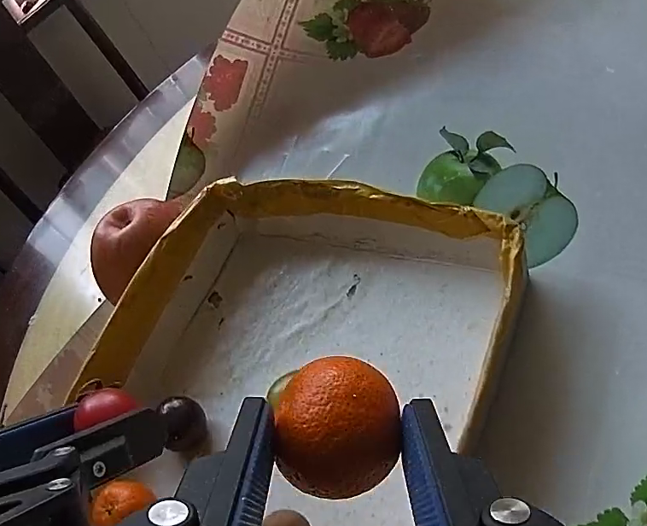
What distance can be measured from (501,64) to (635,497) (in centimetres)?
25.3

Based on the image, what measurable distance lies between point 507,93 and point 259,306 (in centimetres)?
19.2

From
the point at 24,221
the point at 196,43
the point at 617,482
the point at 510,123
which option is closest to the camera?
the point at 617,482

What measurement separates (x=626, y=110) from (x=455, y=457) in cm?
24.1

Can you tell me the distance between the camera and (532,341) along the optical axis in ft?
0.735

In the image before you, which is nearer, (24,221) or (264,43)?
(264,43)

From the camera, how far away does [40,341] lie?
0.426m

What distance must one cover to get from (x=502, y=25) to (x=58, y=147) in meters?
1.017

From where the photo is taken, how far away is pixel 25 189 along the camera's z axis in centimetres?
104.5

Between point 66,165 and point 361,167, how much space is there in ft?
3.194

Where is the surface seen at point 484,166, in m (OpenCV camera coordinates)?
(0.088, -0.053, 0.276)

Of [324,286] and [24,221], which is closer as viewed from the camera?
[324,286]

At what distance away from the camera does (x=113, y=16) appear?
3.437 feet

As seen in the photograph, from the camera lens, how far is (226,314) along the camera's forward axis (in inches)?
11.82

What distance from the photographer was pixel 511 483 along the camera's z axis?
0.191m

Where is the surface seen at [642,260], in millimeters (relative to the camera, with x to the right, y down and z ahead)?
(151, -2, 216)

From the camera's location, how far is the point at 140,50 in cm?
113.2

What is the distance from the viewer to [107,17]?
1.039 meters

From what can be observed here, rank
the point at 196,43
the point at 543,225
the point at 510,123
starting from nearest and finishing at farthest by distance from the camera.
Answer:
the point at 543,225 → the point at 510,123 → the point at 196,43

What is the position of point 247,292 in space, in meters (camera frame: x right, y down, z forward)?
(-0.044, 0.017, 0.304)

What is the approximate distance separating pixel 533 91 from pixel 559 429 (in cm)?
19.1

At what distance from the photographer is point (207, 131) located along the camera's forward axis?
0.368 meters

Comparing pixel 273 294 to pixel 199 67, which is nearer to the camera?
pixel 273 294
